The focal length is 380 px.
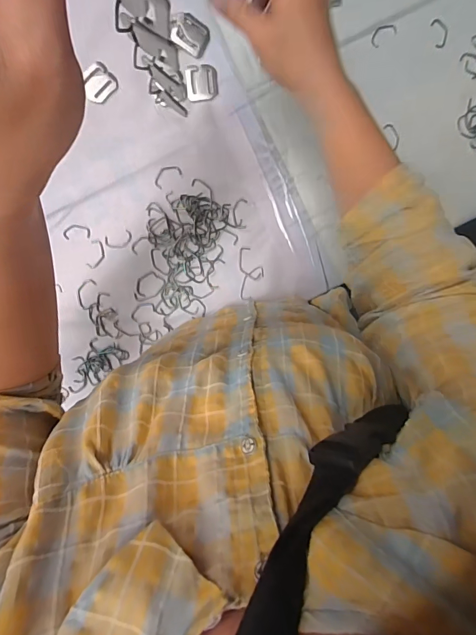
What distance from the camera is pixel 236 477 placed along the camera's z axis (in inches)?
8.48

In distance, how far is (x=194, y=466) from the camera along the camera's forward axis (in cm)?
22.8

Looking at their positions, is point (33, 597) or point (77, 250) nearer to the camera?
point (33, 597)

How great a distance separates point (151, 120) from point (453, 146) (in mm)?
376

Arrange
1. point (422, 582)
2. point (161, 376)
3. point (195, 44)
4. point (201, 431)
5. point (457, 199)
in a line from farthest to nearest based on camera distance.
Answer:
point (457, 199) → point (195, 44) → point (161, 376) → point (201, 431) → point (422, 582)

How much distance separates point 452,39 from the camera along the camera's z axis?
46.9 cm

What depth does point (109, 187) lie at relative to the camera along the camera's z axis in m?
0.453

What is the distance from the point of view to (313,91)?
0.298 metres

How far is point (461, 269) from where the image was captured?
0.309 m

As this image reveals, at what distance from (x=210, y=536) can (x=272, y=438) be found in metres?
0.066

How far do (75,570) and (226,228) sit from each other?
1.237 feet

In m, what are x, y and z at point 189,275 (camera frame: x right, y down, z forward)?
(-0.060, -0.052, 0.477)

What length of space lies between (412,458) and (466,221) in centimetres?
41.9

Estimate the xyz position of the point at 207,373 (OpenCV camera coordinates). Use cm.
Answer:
(-2.2, 4.1, 28.0)

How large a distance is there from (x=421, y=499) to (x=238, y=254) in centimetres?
35.2

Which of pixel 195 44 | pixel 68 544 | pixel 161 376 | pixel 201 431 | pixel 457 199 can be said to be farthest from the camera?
pixel 457 199

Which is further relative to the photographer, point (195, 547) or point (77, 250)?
point (77, 250)

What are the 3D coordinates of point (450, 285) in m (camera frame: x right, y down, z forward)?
(0.168, -0.026, 0.305)

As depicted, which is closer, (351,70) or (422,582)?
(422,582)

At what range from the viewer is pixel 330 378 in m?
0.273

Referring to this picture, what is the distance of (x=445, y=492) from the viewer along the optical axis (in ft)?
0.590

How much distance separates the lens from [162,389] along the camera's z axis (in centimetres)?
27.4

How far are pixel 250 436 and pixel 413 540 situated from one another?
9.7cm
